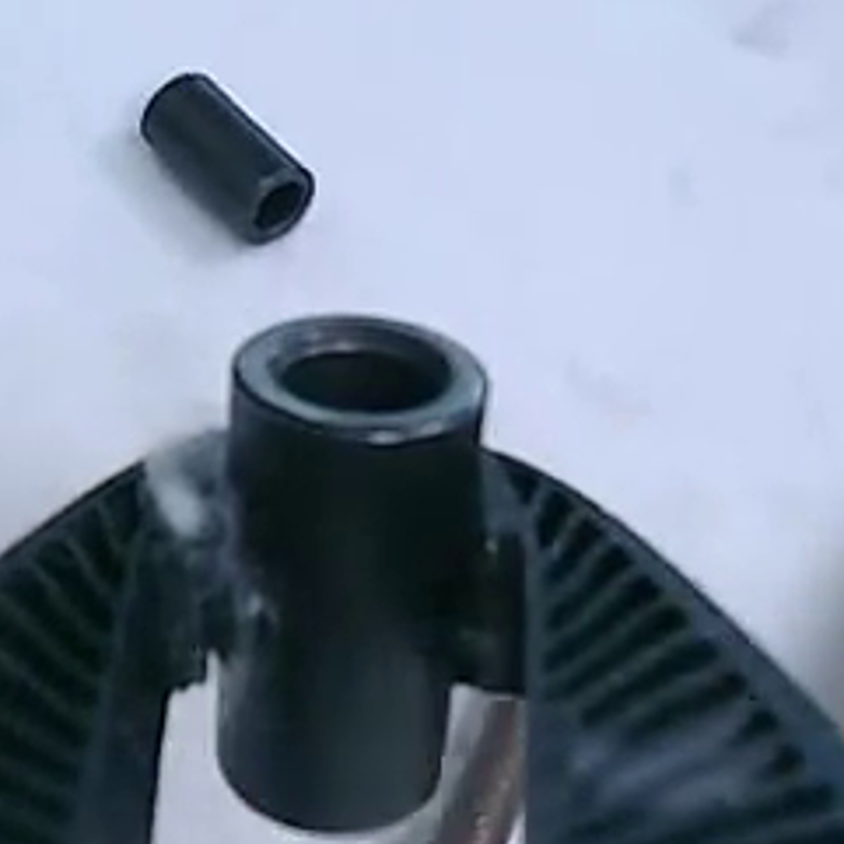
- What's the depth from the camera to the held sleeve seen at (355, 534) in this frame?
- About 12 cm.
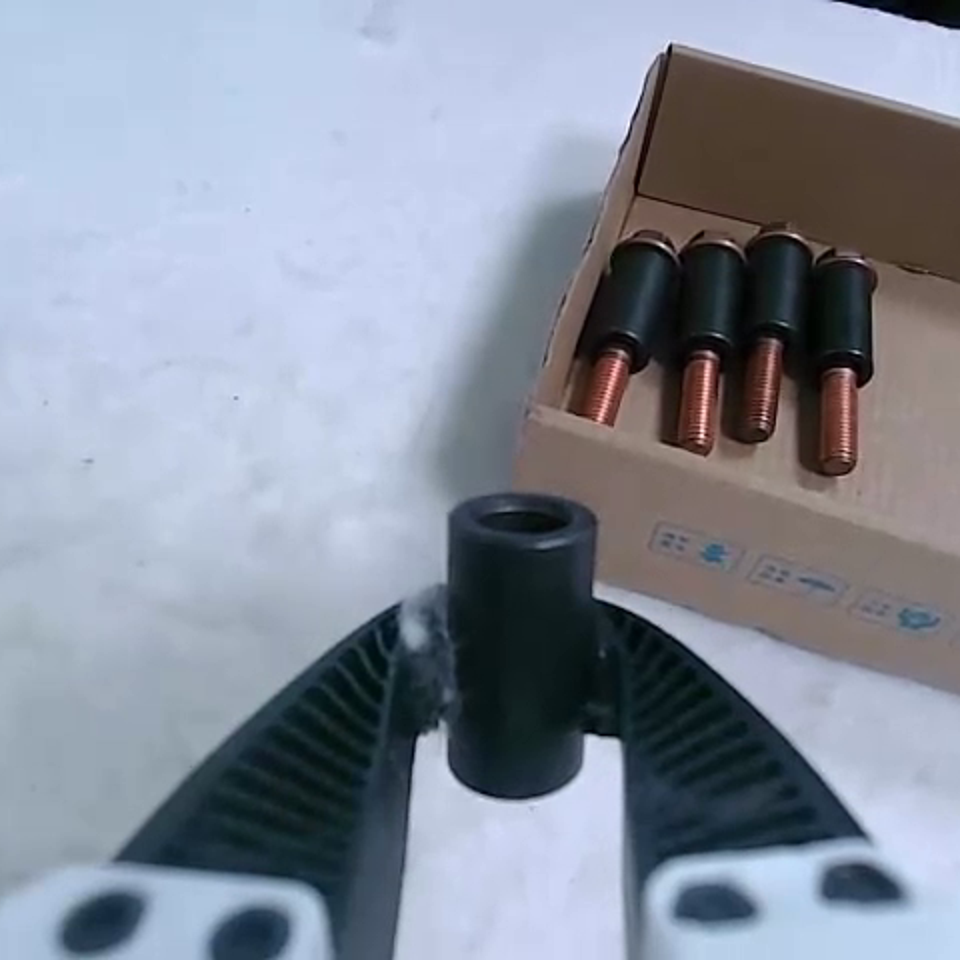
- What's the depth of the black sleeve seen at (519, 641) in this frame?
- About 12 cm.
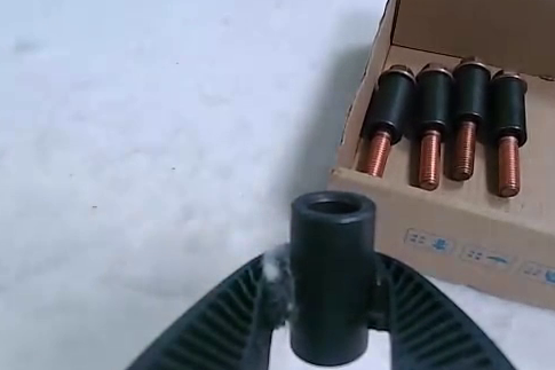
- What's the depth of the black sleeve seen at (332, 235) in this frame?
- About 12 cm.
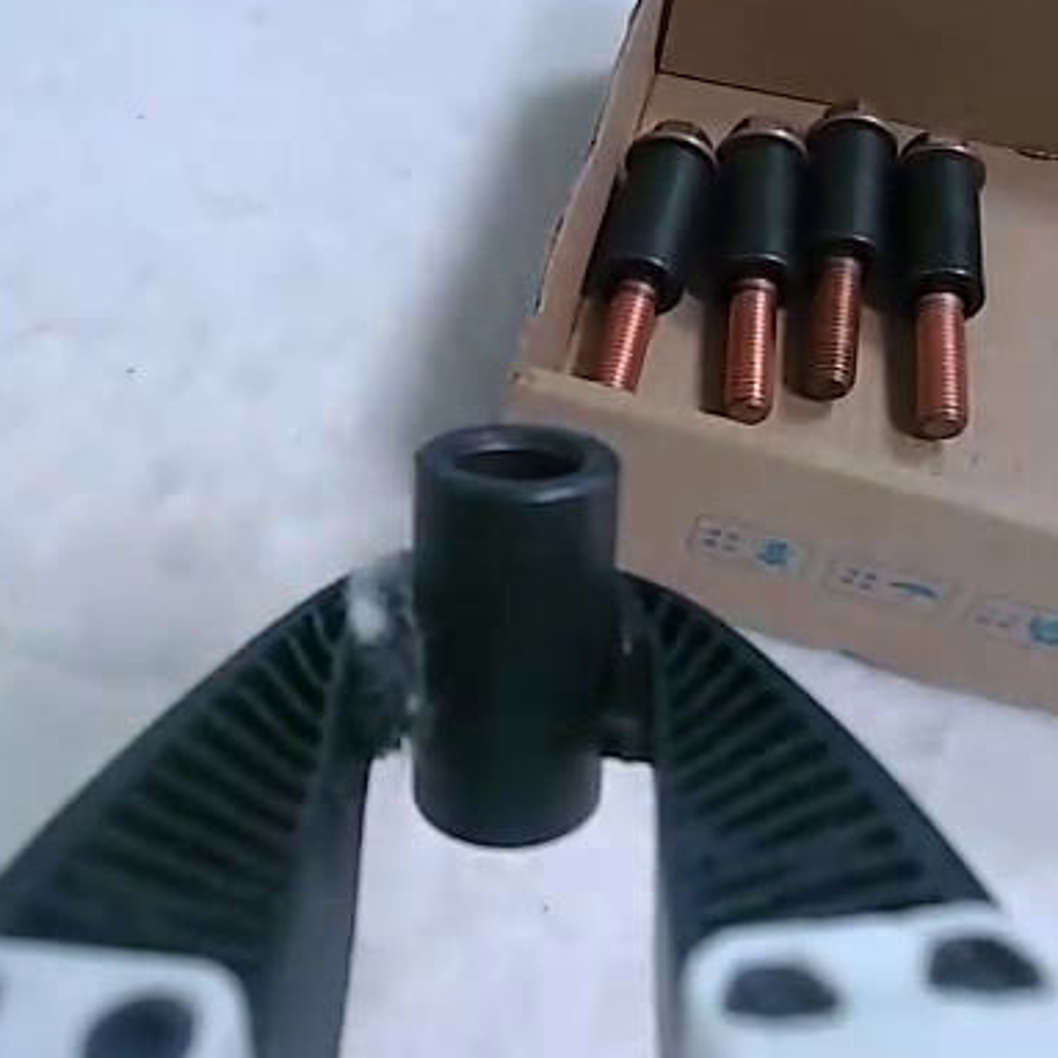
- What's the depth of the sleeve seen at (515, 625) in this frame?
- About 12 cm.
